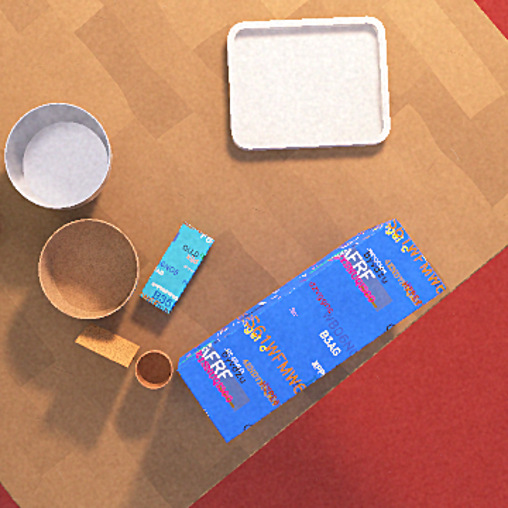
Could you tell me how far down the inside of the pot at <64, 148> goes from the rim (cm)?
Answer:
approx. 5.9 centimeters
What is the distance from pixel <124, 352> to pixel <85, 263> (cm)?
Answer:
approx. 11.3 centimeters
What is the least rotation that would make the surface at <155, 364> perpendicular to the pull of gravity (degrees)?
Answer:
approx. 0°
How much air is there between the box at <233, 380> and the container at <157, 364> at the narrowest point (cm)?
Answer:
approx. 0.9 centimeters
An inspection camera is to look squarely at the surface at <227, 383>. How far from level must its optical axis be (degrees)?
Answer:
approx. 90°
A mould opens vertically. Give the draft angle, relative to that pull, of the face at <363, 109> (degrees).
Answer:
approx. 90°
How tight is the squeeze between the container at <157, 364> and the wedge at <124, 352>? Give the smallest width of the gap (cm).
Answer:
approx. 0.6 centimeters
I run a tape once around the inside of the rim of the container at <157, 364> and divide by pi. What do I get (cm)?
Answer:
approx. 3.9 centimeters
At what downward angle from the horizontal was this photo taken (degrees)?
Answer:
approx. 85°
